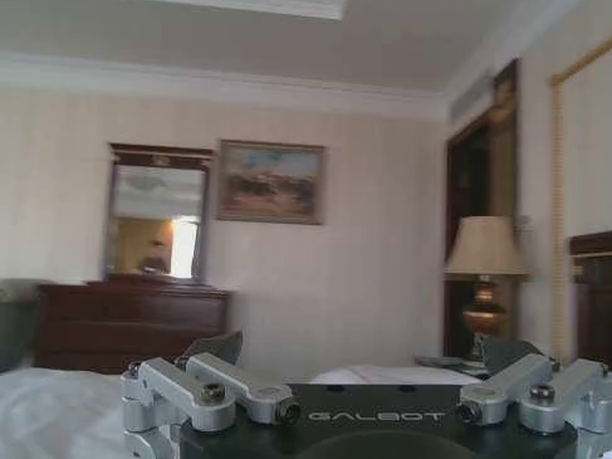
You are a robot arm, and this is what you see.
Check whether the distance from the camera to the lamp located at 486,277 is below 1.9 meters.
nope

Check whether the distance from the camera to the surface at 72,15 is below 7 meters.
yep

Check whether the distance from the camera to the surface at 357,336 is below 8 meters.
yep

